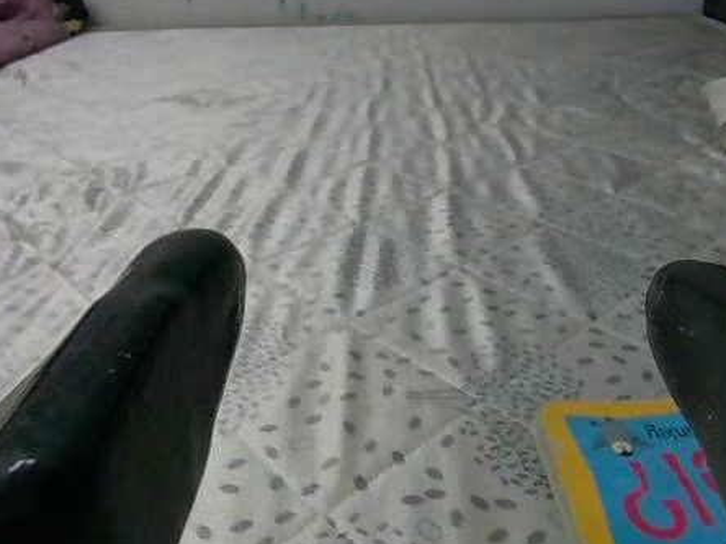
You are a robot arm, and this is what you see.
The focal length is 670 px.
Which has the larger depth value, the point at (319, 497) or the point at (128, 87)? Answer in a sentence.
Answer: In this photo, of the point at (319, 497) and the point at (128, 87), the more distant one is the point at (128, 87).
How far into the scene is the point at (569, 72), counting from the camera? Answer in a sentence.
Answer: Measured from the camera, the point at (569, 72) is 94.0 cm away.
what is distance of the point at (684, 216) to the camera
Answer in a sentence.
Answer: The distance between the lens and the point at (684, 216) is 52.3 cm.
I want to know how far the point at (609, 360) is from the camera. Answer in a sentence.
Answer: From the viewpoint of this photo, the point at (609, 360) is 36.5 cm away.
Report the point-to-point distance between the point at (479, 85) and the point at (113, 89). Answer in a sentence.
Answer: The distance separating the point at (479, 85) and the point at (113, 89) is roughly 52.2 cm.
I'm wondering how far the point at (609, 360) is from the point at (569, 72). Answer in a sentence.
Answer: The estimated distance from the point at (609, 360) to the point at (569, 72) is 69.0 cm.
If I'm looking through this camera, how far away is the point at (479, 85)? Answer in a sentence.
Answer: The point at (479, 85) has a depth from the camera of 89.4 cm.
How much distance lies between the point at (319, 497) and the point at (128, 87), point to point? Answer in a sentence.
Answer: The straight-line distance between the point at (319, 497) and the point at (128, 87) is 81.7 cm.
